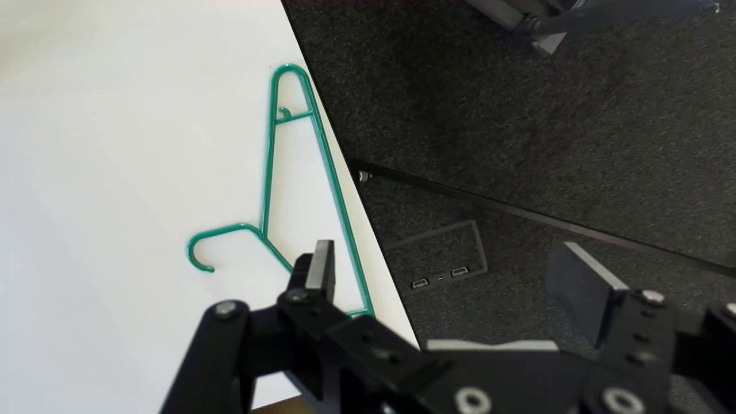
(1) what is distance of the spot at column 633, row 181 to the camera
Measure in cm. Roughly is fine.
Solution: 130 cm
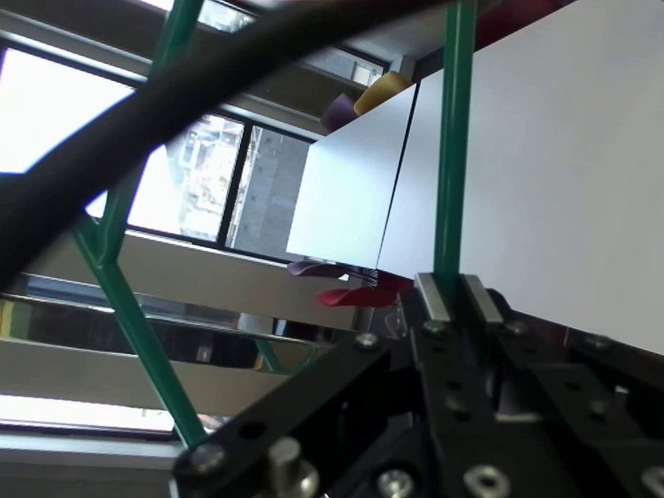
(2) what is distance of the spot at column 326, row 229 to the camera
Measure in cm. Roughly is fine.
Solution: 254 cm
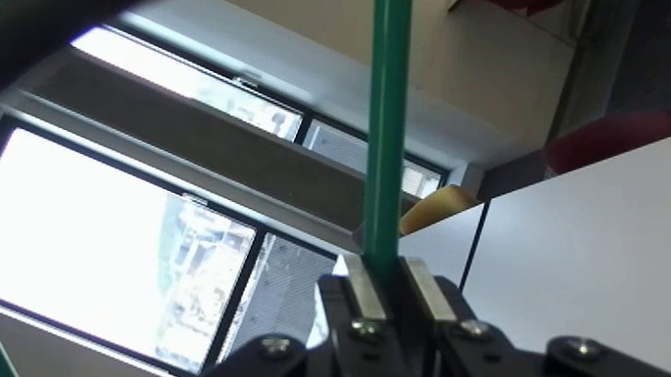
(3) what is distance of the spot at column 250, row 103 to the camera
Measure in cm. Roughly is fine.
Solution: 340 cm
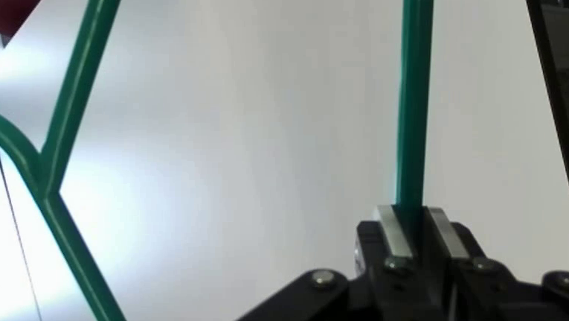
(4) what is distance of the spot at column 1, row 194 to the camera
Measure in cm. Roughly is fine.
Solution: 158 cm
